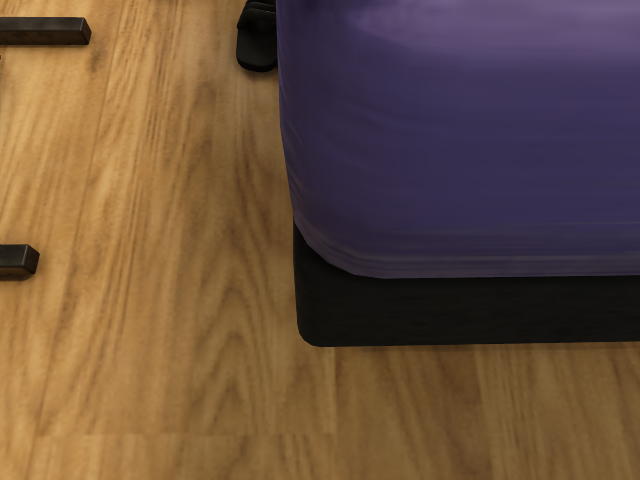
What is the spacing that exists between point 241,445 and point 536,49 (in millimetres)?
580

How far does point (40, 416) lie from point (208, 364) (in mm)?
216

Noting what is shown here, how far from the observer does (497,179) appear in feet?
0.667

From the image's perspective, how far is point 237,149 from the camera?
789 millimetres

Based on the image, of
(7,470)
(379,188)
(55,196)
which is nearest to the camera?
(379,188)

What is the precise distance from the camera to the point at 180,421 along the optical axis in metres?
0.616

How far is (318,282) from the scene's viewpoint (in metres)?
0.339

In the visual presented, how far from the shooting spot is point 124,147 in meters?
0.785

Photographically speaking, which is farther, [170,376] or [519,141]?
[170,376]

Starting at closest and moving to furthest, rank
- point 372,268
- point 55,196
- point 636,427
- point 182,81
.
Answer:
point 372,268 < point 636,427 < point 55,196 < point 182,81

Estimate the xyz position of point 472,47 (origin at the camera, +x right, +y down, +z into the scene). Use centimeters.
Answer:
(4.7, -5.9, 14.9)

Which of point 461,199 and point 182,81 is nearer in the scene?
point 461,199

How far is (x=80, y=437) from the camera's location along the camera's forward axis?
605 mm

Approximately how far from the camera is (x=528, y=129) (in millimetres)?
174

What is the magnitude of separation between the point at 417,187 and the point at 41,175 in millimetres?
735

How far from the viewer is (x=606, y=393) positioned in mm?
644

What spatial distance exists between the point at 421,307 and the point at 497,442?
33.9cm

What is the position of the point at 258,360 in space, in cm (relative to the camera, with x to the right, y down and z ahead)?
(-8.3, 16.2, 65.0)

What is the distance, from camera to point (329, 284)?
33.8 centimetres

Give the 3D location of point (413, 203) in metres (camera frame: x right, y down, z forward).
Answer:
(0.043, -0.017, 0.220)

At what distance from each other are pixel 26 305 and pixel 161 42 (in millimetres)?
511

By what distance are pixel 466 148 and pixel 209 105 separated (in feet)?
2.341

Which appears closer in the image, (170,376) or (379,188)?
(379,188)
